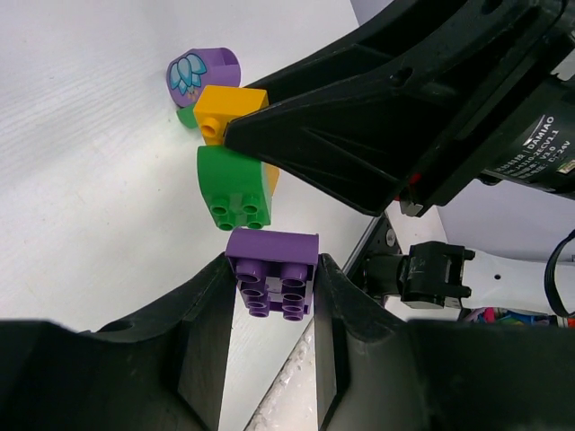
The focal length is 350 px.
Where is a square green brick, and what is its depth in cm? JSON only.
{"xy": [232, 179], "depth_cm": 16.9}
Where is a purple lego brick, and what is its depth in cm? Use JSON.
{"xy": [208, 66], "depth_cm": 26.2}
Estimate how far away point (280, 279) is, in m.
0.123
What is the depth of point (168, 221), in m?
0.303
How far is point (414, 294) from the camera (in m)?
0.441
